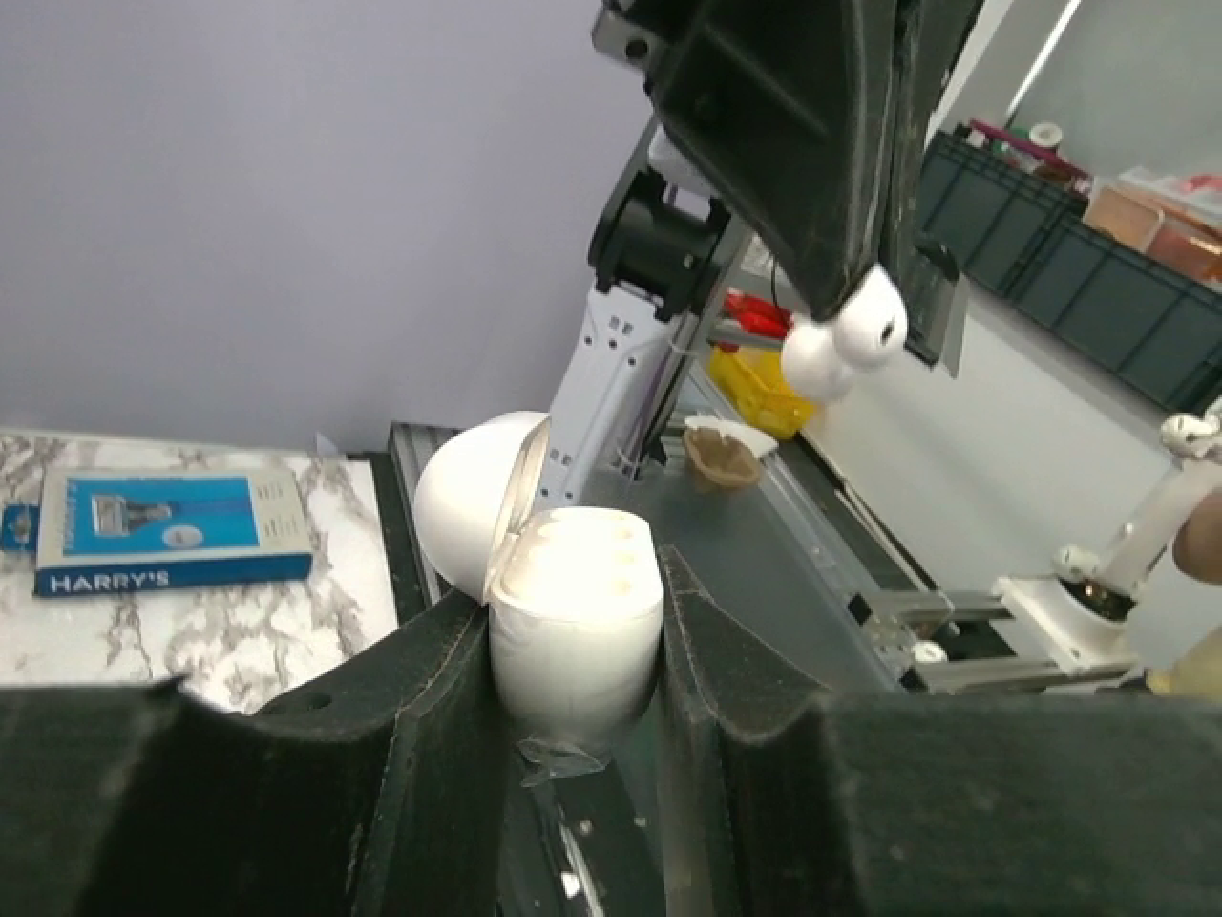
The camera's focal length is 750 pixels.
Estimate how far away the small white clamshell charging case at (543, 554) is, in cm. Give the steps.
Physical size ~ 4.5 cm
Edges: (477, 427), (631, 721)
Size in the image = sqrt((631 - 477)**2 + (721 - 427)**2) = 332 px
Distance from the camera = focal length * physical size / size in the image = 750 * 4.5 / 332 = 10.2 cm
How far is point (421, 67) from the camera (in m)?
0.635
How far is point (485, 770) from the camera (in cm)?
10.8
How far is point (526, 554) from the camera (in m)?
0.103
